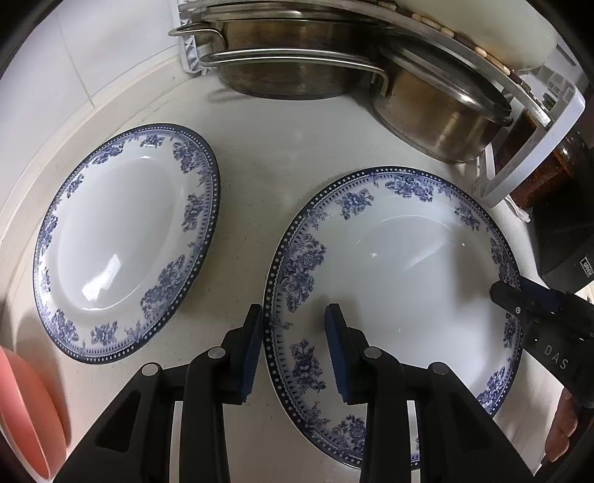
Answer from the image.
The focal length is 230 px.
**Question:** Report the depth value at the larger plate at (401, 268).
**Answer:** Maybe 13.5 cm.

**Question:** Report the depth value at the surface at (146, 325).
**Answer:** Maybe 10.9 cm.

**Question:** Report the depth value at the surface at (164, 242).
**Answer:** Maybe 14.0 cm.

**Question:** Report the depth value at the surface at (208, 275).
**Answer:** Maybe 13.4 cm.

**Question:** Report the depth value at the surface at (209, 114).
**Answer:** Maybe 19.3 cm.

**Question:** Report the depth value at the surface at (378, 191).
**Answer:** Maybe 14.6 cm.

